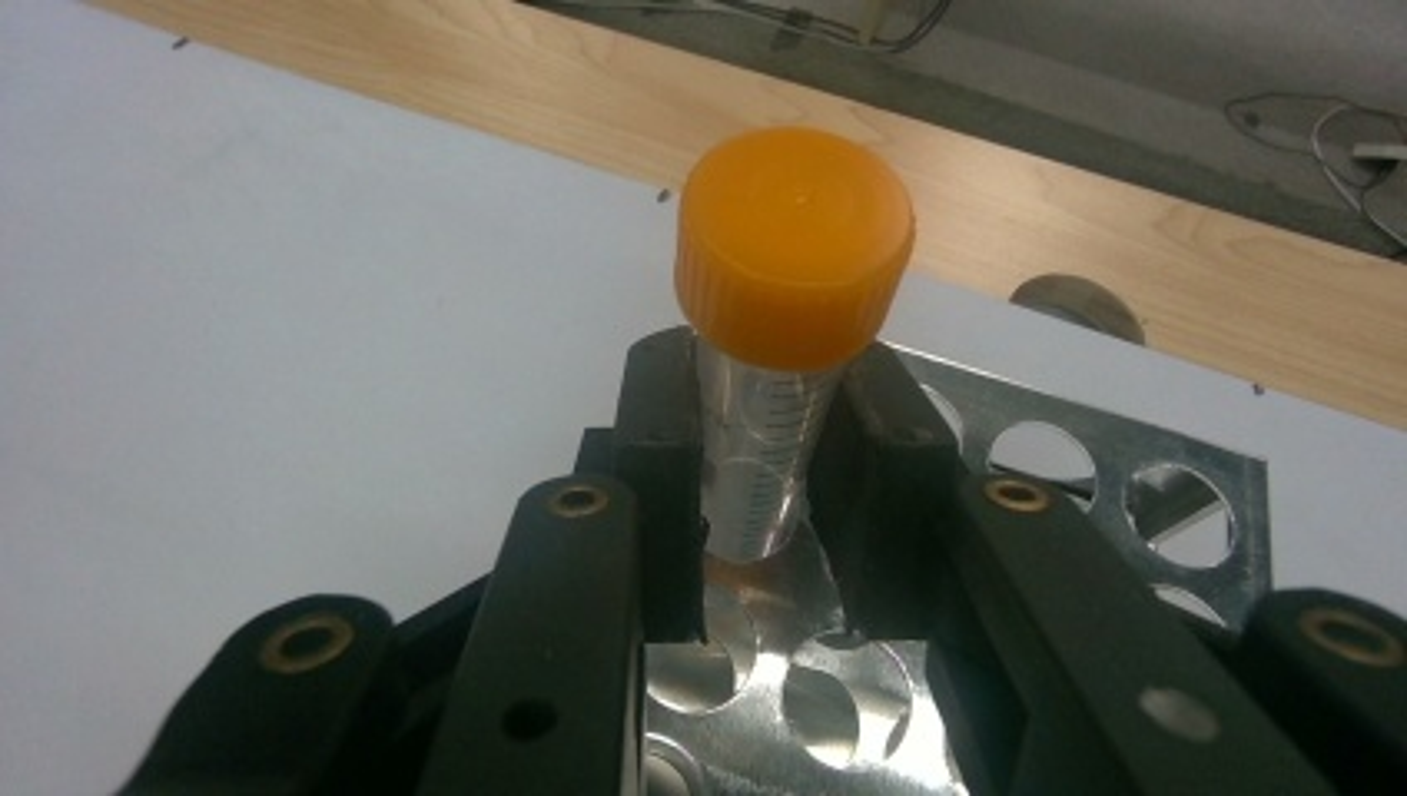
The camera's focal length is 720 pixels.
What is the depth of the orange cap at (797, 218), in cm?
6.0
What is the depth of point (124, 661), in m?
0.168
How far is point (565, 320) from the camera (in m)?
0.222
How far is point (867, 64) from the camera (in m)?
1.424
